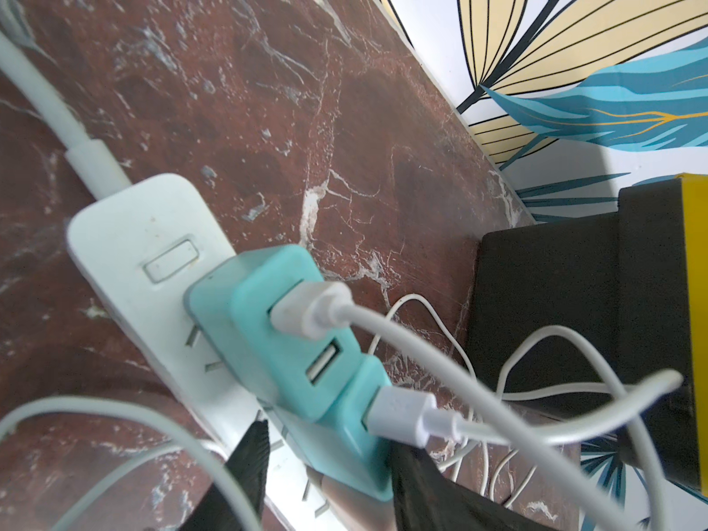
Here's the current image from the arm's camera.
how far is the spot at (521,277) from the spot at (288,196) in real life Answer: 209 millimeters.
I'm wondering how far the spot at (179,326) is from the spot at (601,127). Answer: 416 millimeters.
what is distance of the spot at (67,44) to the camera Answer: 94 millimeters.
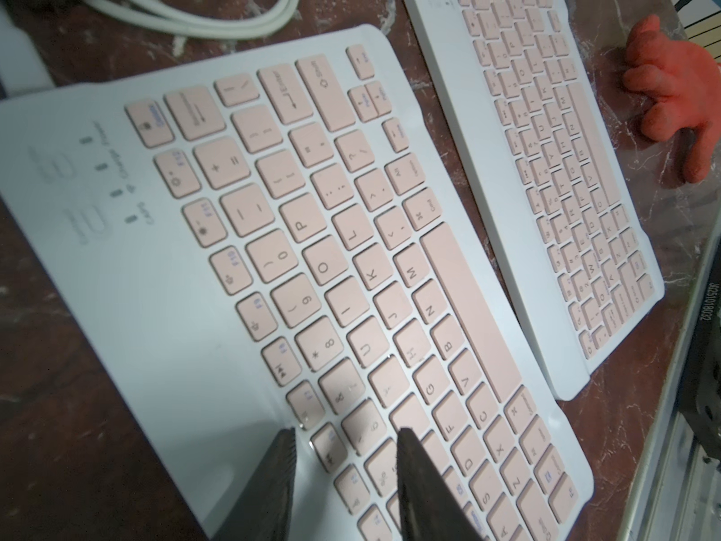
how far is the spot at (545,518) from the spot at (212,391) in real life Answer: 165 millimeters.
I'm wondering how far the spot at (350,227) is from the spot at (60,245). Answer: 89 millimeters.
what is distance of the spot at (597,248) to the camera Answer: 204 millimeters.
